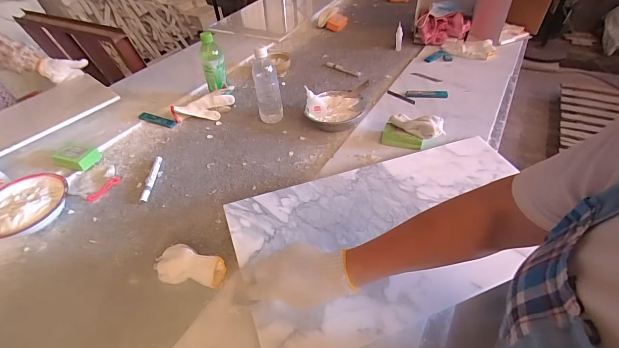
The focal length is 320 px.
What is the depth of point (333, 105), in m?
0.833
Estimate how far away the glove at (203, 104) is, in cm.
90.0
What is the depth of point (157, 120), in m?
0.903
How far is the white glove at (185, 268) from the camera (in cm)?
54.6
